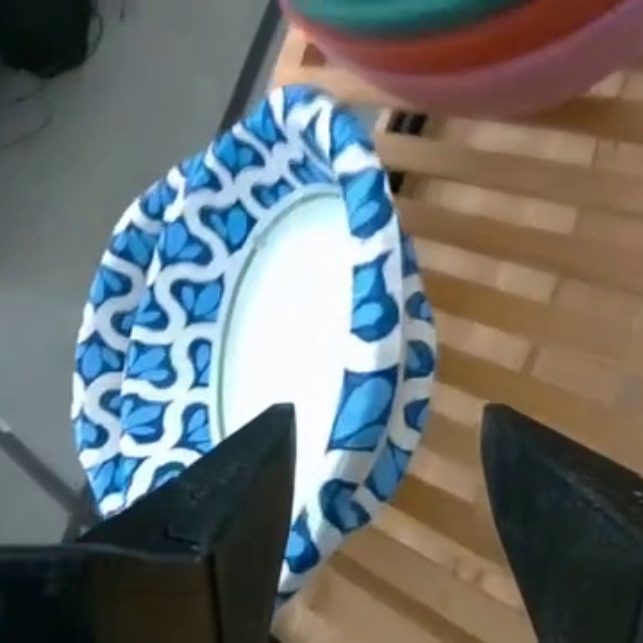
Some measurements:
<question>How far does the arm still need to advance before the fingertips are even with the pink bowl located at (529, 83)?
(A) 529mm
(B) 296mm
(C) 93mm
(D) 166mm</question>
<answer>C</answer>
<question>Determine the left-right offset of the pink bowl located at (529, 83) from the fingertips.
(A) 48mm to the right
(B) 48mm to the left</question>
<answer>A</answer>
